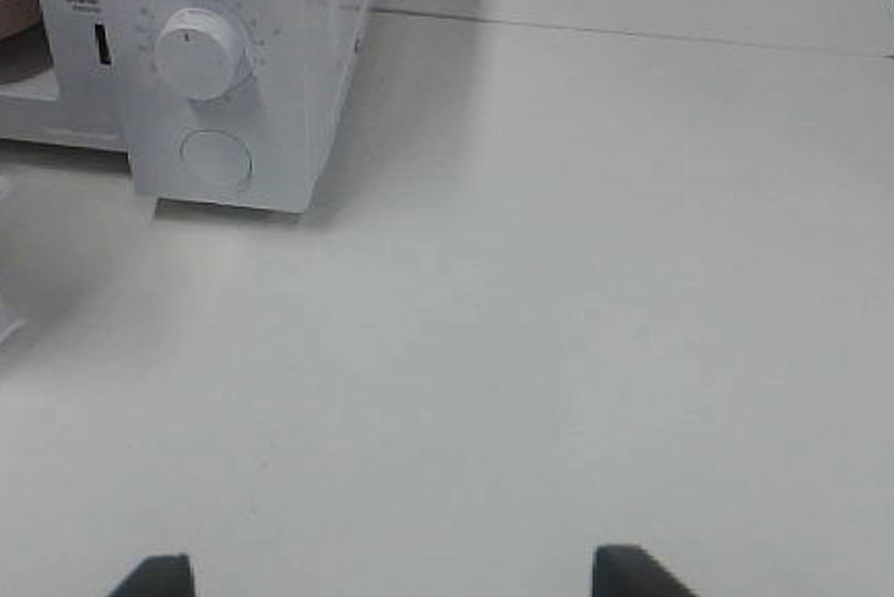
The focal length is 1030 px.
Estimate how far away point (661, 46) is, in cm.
70.0
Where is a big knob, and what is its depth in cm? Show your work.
Pixel: (201, 44)
Endpoints: (155, 54), (246, 54)
Apparent span = 246 − 155 = 91 px
Real span ≈ 4.0 cm
Depth = focal length × real span / apparent span = 1030 × 4.0 / 91 = 45.3 cm
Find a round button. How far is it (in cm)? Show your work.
Pixel: (213, 153)
Endpoints: (182, 160), (250, 160)
Apparent span = 250 − 182 = 68 px
Real span ≈ 3.5 cm
Depth = focal length × real span / apparent span = 1030 × 3.5 / 68 = 53.0 cm
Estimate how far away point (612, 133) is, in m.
0.627
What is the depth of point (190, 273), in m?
0.524
